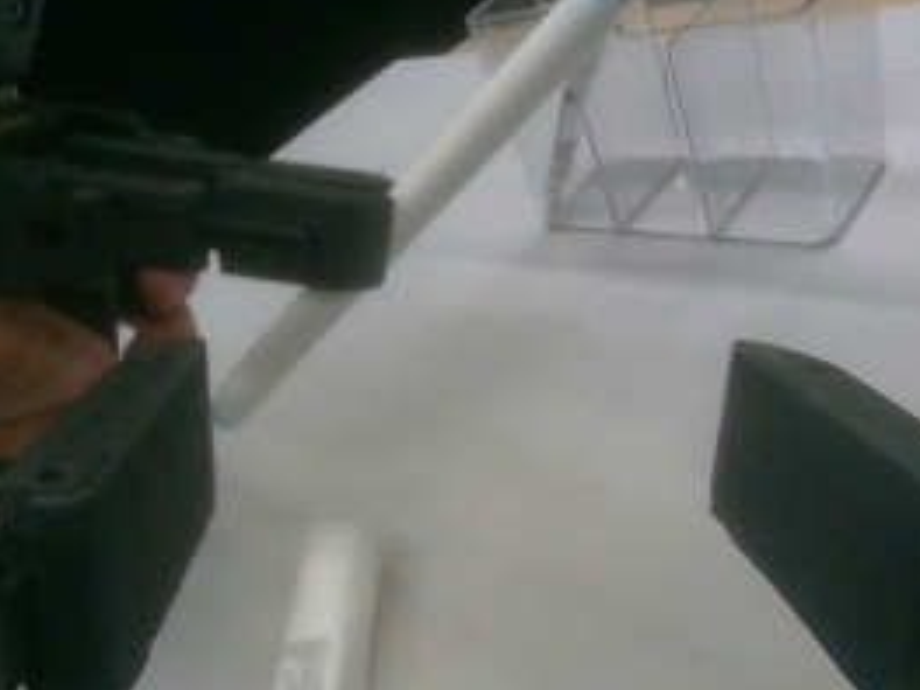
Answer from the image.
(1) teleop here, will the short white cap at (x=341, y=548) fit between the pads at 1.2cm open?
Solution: No
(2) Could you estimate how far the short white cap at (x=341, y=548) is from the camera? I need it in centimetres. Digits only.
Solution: 22
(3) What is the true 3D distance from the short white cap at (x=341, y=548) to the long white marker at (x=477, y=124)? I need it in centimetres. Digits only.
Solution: 12
